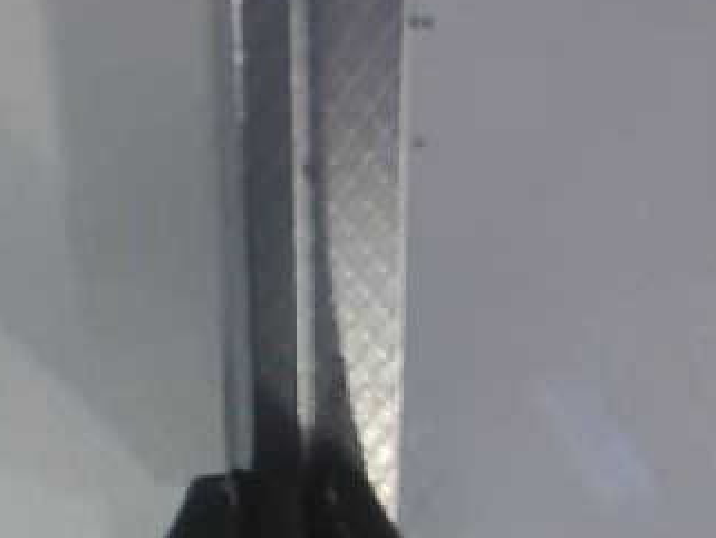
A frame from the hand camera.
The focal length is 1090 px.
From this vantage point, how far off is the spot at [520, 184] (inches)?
5.9 in
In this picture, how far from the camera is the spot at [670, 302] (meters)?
0.162 m
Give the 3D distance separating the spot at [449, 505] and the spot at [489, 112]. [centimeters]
6.3 cm
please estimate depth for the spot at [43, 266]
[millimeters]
142 mm
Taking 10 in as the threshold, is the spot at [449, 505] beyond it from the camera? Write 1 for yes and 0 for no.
0
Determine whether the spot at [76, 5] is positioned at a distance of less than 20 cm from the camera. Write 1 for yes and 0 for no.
1
